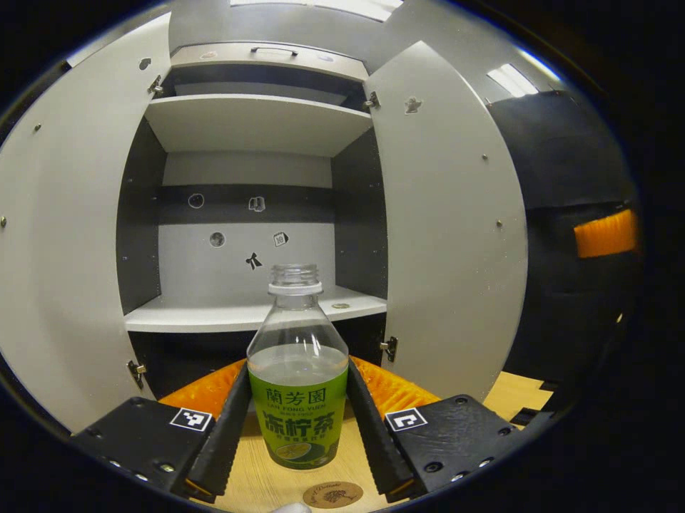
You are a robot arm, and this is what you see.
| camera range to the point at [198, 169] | 49 centimetres |
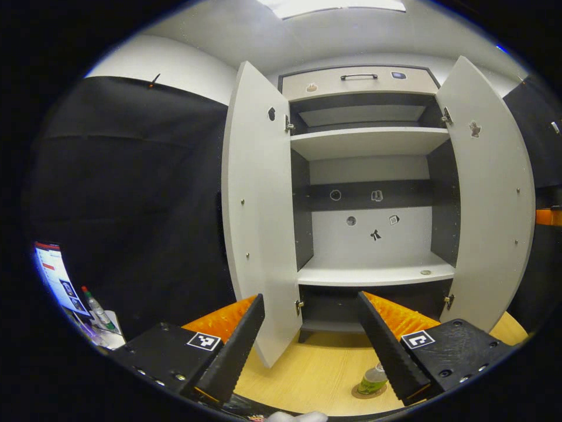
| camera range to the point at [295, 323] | 46 centimetres |
